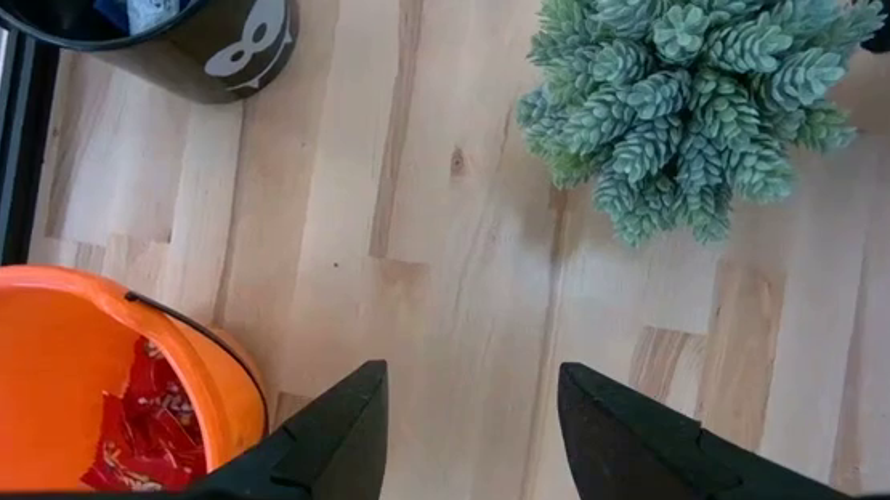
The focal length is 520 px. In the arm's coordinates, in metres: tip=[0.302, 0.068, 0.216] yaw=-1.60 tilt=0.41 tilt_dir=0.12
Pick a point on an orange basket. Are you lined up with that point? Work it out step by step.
Orange basket: pixel (56, 369)
Going straight down, the gripper lands at: (468, 343)
Gap right in the image: about -0.225 m
Gap up in the image: about -0.011 m
Image right, in the arm's axes = (cos(yaw), sin(yaw)) = (cos(-1.60), sin(-1.60)) = (-0.029, -1.000)
Image up, in the arm's axes = (-sin(yaw), cos(yaw)) = (1.000, -0.029)
Move = gap right * image right + gap up * image up = -0.225 * (-0.029, -1.000) + (-0.011) * (1.000, -0.029) = (-0.004, 0.225) m
Goal = tip + move = (0.302, 0.068) + (-0.004, 0.225) = (0.298, 0.293) m
Distance to move = sqrt((-0.004)^2 + 0.225^2) = 0.225 m
Lined up (within 0.02 m)? 0.225 >= 0.02, so no
